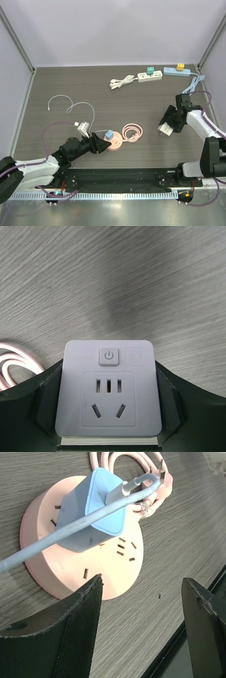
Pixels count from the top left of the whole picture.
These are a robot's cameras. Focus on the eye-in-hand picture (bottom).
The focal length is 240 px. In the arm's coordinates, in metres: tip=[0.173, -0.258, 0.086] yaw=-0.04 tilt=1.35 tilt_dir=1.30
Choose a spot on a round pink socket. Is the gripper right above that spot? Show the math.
Round pink socket: at (84, 566)
Going straight down, the gripper lands at: (78, 598)
Gap right in the image ~ -0.015 m, ignoring height (the point only appears right of the landing spot because of the viewpoint)
Gap up in the image ~ 0.016 m
Image right, in the arm's axes = (cos(yaw), sin(yaw)) = (cos(-0.04), sin(-0.04)) = (0.999, -0.040)
Image up, in the arm's axes = (-sin(yaw), cos(yaw)) = (0.040, 0.999)
Move = gap right * image right + gap up * image up = -0.015 * (0.999, -0.040) + 0.016 * (0.040, 0.999) = (-0.014, 0.017) m
New position = tip + move = (0.173, -0.258) + (-0.014, 0.017) = (0.159, -0.241) m
Length of the move = sqrt((-0.014)**2 + 0.017**2) = 0.022 m
Lined up (within 0.02 m)? 0.022 >= 0.02, so no
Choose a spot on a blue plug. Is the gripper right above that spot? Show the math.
Blue plug: at (77, 505)
Going straight down, the gripper lands at: (78, 598)
Gap right in the image ~ -0.043 m
Gap up in the image ~ 0.041 m
Image right, in the arm's axes = (cos(yaw), sin(yaw)) = (cos(-0.04), sin(-0.04)) = (0.999, -0.040)
Image up, in the arm's axes = (-sin(yaw), cos(yaw)) = (0.040, 0.999)
Move = gap right * image right + gap up * image up = -0.043 * (0.999, -0.040) + 0.041 * (0.040, 0.999) = (-0.041, 0.043) m
New position = tip + move = (0.173, -0.258) + (-0.041, 0.043) = (0.132, -0.215) m
Length of the move = sqrt((-0.041)**2 + 0.043**2) = 0.059 m
Lined up (within 0.02 m)? 0.059 >= 0.02, so no
